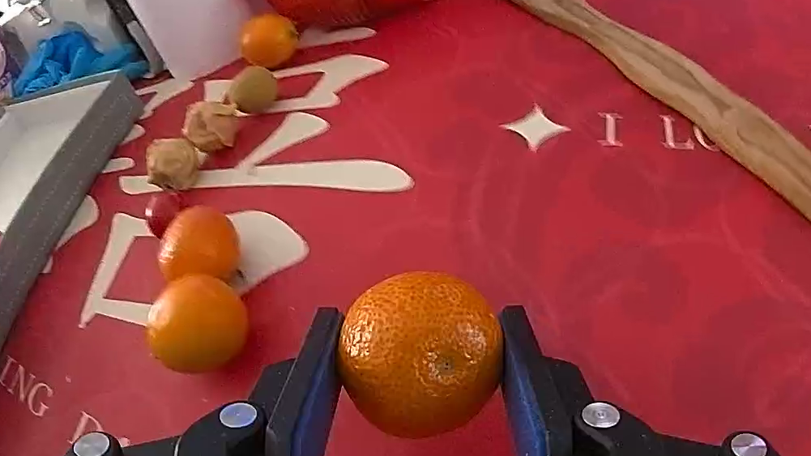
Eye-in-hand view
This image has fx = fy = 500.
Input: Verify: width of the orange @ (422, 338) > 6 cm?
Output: no
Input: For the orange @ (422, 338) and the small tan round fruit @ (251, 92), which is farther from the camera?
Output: My answer is the small tan round fruit.
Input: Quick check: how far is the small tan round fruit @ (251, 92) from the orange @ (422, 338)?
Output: About 20.0 cm.
